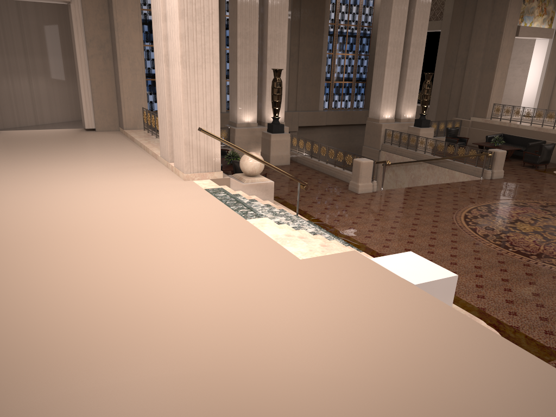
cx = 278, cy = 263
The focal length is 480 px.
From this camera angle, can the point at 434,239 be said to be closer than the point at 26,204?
No

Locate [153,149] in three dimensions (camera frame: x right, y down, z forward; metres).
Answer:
(-2.82, -2.59, 10.84)

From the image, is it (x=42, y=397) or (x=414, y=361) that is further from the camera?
(x=414, y=361)

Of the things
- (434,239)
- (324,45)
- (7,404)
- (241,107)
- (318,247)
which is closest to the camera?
(7,404)

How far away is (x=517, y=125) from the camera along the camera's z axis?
18088mm

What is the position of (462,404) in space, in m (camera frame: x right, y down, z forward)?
(1.25, 0.96, 3.24)

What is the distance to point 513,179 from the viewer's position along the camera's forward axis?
14251mm

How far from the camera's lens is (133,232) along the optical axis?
241 inches

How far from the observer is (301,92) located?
76.8 feet

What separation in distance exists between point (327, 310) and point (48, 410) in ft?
7.86

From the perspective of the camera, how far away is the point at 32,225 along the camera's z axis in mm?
6239

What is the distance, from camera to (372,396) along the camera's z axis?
10.8 ft

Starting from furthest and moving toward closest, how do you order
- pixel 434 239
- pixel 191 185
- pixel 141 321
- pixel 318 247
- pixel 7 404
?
1. pixel 434 239
2. pixel 191 185
3. pixel 318 247
4. pixel 141 321
5. pixel 7 404

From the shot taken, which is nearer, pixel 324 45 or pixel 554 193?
pixel 554 193

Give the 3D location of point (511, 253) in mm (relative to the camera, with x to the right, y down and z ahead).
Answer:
(4210, -183, 8636)

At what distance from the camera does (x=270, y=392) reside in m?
3.30

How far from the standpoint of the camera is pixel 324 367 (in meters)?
3.59

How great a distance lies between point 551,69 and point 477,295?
19.2 meters

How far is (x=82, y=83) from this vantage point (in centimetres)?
1312

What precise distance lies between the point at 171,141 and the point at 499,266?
6456 mm

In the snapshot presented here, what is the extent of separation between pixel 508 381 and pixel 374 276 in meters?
1.90

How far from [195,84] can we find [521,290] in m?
6.23

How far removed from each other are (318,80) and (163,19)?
16.3 m
